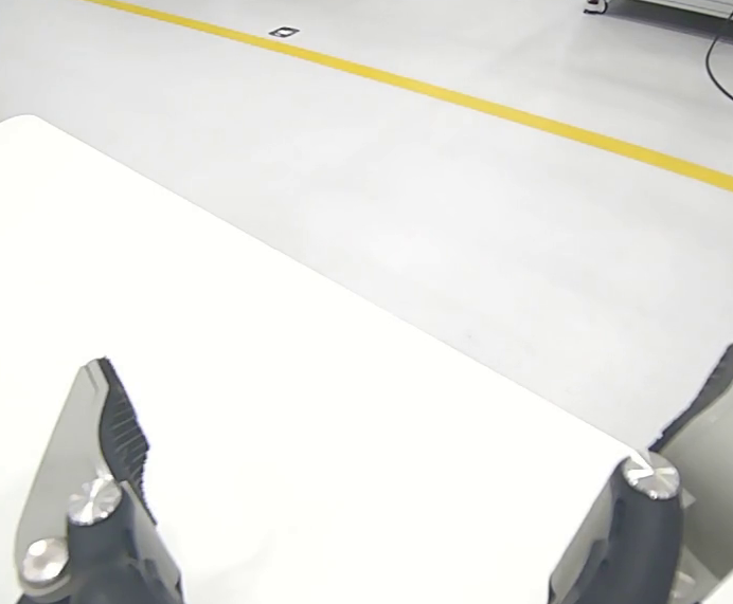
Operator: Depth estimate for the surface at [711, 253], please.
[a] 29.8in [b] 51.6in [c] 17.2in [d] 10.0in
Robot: b
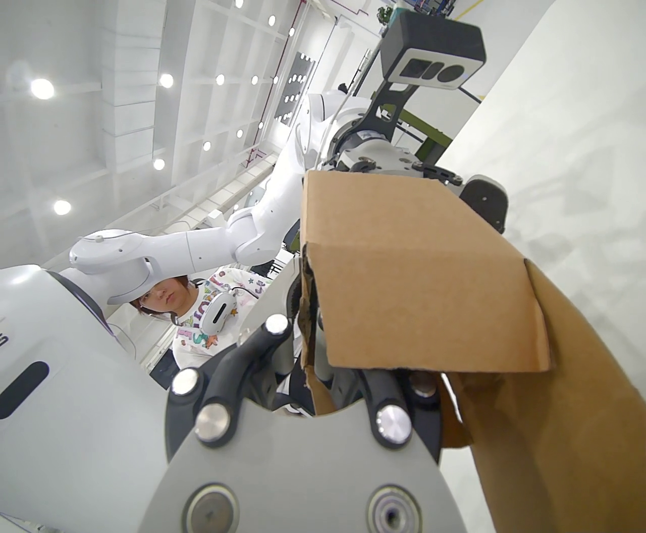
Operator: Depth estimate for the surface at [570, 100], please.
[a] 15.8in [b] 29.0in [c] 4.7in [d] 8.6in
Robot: d
